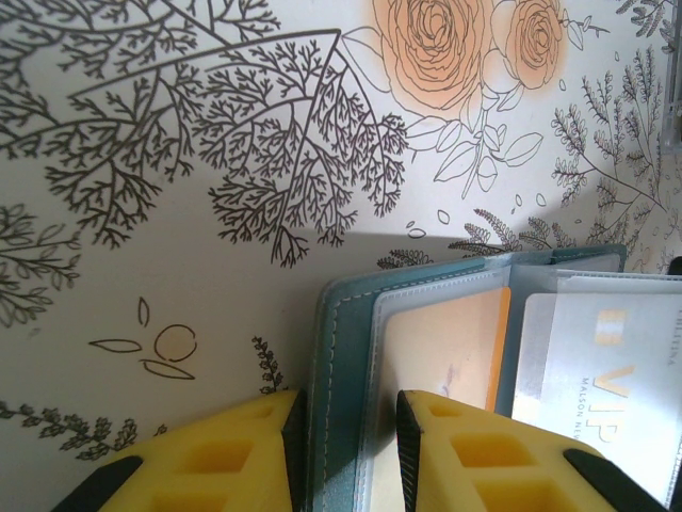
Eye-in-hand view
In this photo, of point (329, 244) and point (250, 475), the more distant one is point (329, 244).
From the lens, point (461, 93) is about 10.6 centimeters away.
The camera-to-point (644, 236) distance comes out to 19.7 centimeters.
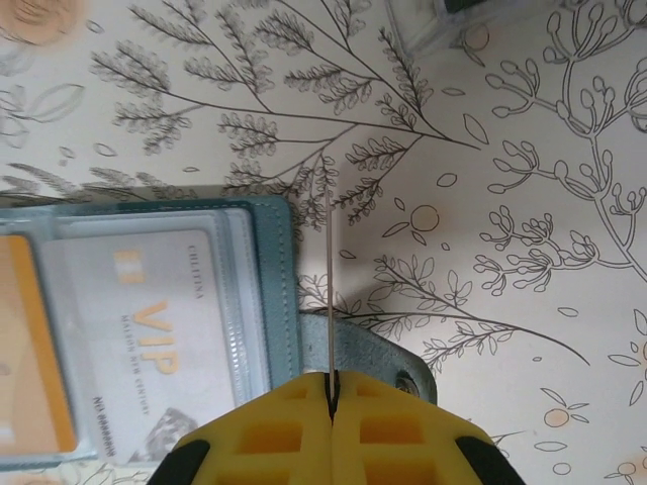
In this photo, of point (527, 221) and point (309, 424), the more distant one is point (527, 221).
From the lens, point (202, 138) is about 12.6 centimeters away.
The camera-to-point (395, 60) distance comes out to 11.7 centimeters.
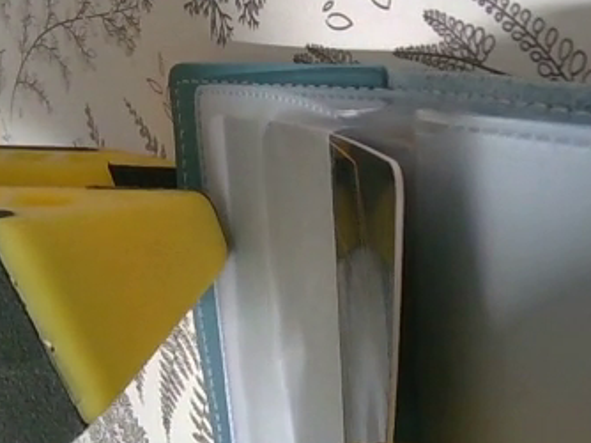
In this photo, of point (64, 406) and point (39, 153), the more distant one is point (39, 153).
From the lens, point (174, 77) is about 14.1 centimeters away.
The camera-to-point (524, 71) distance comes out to 8.3 centimeters.
